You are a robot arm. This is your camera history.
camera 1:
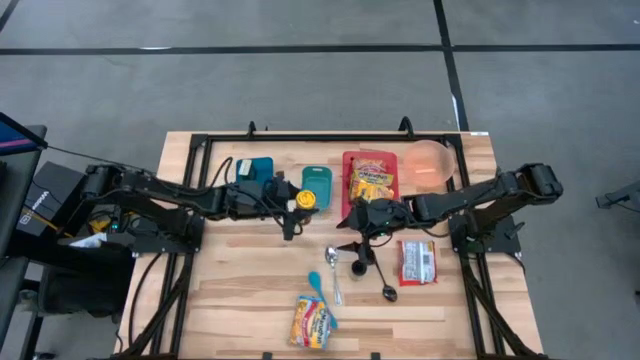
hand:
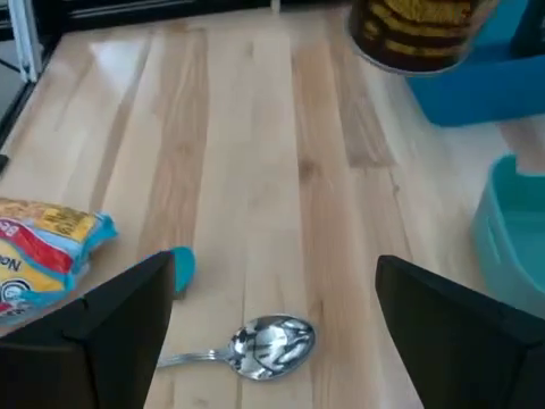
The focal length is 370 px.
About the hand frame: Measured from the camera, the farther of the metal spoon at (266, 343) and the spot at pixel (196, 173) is the spot at pixel (196, 173).
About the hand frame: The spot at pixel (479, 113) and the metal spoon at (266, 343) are 25.6cm apart.
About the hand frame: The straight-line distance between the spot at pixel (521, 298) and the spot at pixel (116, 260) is 27.3cm.
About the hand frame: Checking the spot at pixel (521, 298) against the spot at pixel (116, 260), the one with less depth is the spot at pixel (521, 298).
